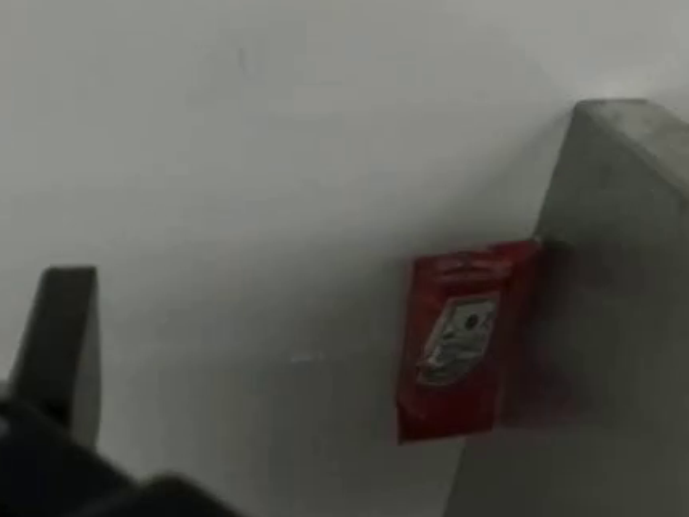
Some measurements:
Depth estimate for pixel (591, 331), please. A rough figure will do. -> Approximately 33 cm
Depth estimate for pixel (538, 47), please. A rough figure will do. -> Approximately 31 cm
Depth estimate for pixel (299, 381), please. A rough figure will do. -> Approximately 35 cm
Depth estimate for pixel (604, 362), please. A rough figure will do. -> Approximately 33 cm
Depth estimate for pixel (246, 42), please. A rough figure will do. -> Approximately 27 cm
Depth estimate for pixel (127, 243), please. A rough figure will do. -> Approximately 29 cm
